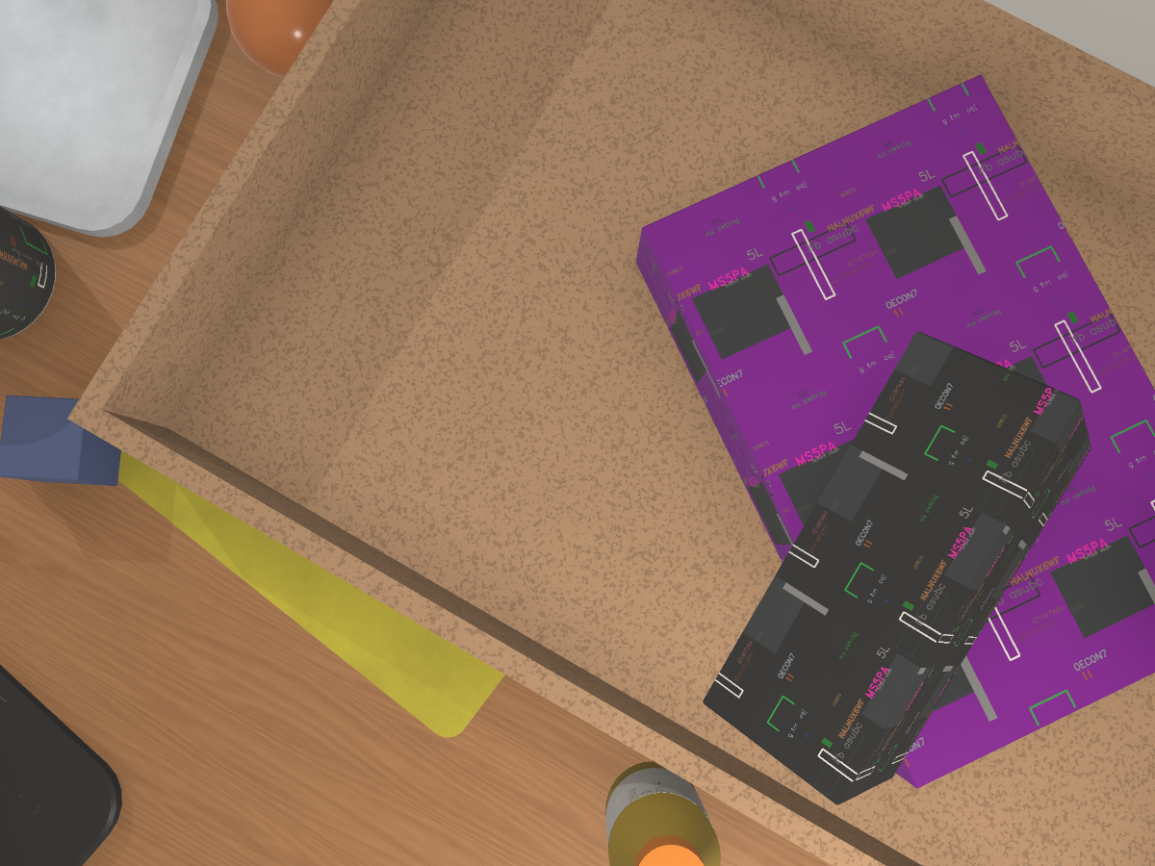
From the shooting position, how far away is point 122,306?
1.717 feet

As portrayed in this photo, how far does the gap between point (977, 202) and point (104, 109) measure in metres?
0.482

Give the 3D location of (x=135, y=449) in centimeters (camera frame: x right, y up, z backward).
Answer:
(-20.8, -0.8, -43.7)

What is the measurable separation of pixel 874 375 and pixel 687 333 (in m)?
0.093

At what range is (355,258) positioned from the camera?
0.522m

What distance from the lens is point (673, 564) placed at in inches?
19.67

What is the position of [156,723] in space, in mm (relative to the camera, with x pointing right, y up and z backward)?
(-224, -154, -495)

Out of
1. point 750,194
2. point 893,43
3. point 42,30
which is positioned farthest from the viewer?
point 42,30

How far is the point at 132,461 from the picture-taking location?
0.512 metres

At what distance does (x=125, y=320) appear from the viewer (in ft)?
1.714

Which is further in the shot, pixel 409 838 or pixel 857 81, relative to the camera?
pixel 857 81

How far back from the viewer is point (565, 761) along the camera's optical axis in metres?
0.491

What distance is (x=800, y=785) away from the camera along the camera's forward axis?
1.591 ft

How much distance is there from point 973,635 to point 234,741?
374mm

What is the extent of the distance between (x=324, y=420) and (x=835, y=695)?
0.992ft

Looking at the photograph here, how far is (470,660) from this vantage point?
497mm

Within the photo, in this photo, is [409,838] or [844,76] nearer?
[409,838]
